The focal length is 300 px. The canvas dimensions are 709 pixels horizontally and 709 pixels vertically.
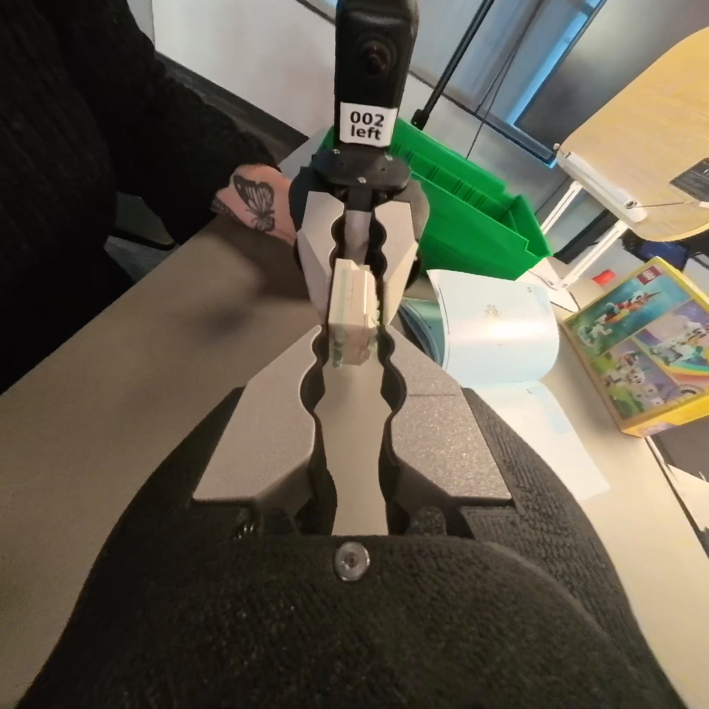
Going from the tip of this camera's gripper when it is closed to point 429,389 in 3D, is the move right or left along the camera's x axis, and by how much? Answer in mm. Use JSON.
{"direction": "right", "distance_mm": 24}

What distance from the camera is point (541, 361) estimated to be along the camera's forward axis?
33.6 centimetres

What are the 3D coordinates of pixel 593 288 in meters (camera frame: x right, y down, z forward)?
(0.553, -0.152, 0.689)

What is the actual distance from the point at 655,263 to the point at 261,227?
50.3cm

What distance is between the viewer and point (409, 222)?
0.193 meters

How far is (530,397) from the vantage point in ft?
1.086

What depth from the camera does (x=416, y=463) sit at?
71 mm

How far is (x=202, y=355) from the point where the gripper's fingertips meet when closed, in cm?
11.9

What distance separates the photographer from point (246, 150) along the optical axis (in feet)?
1.015

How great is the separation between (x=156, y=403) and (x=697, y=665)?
424 mm

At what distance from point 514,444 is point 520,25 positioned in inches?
118.39

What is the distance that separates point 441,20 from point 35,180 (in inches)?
112.12

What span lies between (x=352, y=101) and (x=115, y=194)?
0.686 ft

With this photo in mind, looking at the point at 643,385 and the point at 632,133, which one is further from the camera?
the point at 632,133

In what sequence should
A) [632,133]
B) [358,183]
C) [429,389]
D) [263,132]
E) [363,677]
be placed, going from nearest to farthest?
[363,677] → [429,389] → [358,183] → [632,133] → [263,132]

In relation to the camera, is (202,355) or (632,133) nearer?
(202,355)

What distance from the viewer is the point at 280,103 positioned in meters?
2.402

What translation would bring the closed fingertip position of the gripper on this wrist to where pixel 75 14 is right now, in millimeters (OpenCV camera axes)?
(-193, -223, 53)

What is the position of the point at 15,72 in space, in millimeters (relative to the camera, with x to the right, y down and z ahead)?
(-187, -156, 164)

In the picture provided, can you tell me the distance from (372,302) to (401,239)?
0.199 ft

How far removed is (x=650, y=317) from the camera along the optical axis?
0.378 meters

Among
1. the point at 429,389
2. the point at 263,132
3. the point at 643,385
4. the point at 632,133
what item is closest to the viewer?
the point at 429,389

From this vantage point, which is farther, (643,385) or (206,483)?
(643,385)

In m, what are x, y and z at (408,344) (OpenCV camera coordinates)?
(0.021, -0.004, 0.118)

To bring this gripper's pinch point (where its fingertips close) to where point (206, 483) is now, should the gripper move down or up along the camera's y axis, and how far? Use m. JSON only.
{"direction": "down", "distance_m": 0.042}

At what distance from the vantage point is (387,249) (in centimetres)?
17.6

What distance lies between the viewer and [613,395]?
15.35 inches
